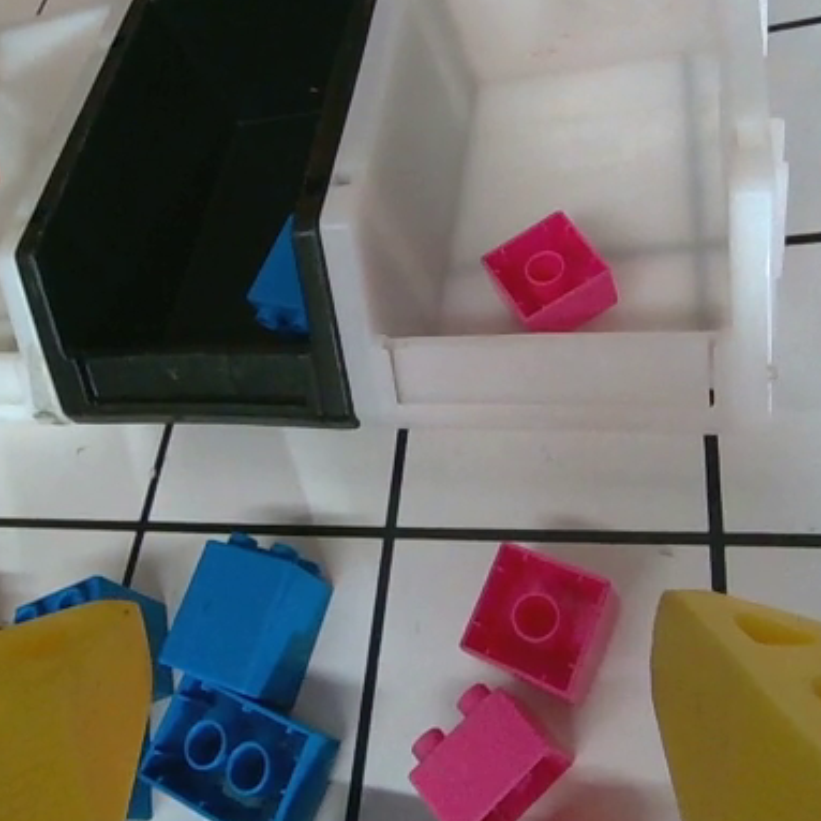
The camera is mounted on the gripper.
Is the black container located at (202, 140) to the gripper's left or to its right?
left
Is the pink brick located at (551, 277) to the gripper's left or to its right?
right
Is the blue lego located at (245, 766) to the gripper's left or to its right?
left
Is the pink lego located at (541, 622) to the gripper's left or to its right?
right
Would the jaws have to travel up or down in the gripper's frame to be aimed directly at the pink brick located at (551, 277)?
down
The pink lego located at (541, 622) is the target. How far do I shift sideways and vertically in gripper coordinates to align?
right by 4 centimetres, then down by 10 centimetres
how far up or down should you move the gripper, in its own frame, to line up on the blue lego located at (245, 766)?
down by 14 centimetres
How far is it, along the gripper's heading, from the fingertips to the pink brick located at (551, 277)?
around 19 centimetres
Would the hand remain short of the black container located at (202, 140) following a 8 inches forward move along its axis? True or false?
true
